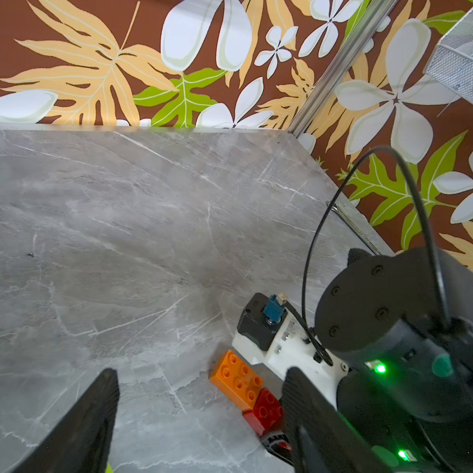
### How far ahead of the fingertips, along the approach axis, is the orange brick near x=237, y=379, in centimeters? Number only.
11.7

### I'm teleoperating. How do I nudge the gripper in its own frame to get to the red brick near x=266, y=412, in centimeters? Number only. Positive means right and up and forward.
6.7, -18.4, 10.0

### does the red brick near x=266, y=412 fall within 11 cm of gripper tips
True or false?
False.

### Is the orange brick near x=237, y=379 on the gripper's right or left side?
right

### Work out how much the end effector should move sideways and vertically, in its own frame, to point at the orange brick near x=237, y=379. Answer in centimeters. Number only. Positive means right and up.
3.8, -16.0

